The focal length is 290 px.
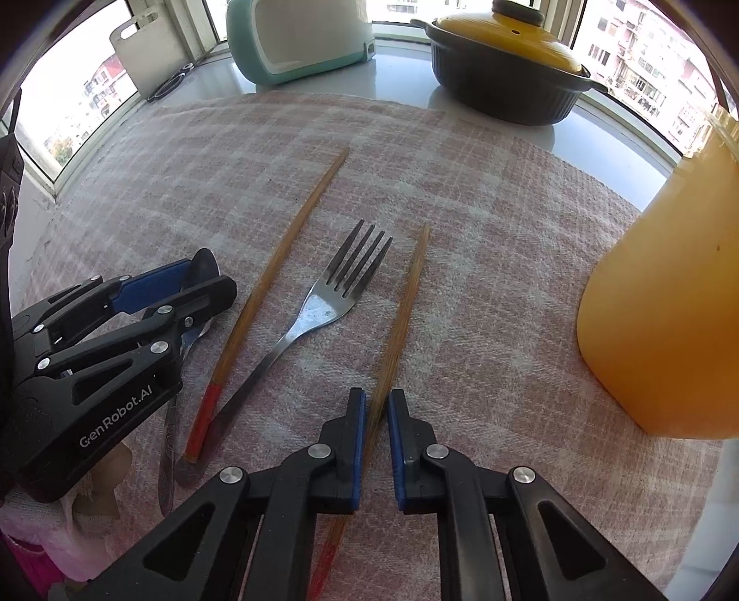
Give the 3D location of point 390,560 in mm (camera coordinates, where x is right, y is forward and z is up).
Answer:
(9, 102, -115)

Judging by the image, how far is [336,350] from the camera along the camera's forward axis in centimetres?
13.5

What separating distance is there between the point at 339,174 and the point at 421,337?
0.120 meters

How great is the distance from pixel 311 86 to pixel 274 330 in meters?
0.271

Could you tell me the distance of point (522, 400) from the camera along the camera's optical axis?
123 mm

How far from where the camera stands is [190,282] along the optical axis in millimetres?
136

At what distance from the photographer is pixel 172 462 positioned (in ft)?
0.390

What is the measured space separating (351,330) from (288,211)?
88 millimetres

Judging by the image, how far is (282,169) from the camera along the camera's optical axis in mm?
176

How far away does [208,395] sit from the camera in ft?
0.412

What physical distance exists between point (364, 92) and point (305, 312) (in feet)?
0.758

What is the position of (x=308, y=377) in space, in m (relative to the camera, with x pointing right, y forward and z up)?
(-0.030, 0.132, -0.026)

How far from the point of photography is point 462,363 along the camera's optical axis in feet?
0.428

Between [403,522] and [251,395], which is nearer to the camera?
[403,522]

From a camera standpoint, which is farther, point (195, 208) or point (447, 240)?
point (195, 208)

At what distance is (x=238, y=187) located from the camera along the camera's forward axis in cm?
17.4

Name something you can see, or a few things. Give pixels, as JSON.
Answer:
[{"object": "pink sleeve", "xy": [33, 551]}, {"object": "yellow utensil holder", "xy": [665, 315]}]

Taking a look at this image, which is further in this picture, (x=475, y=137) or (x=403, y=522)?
(x=475, y=137)
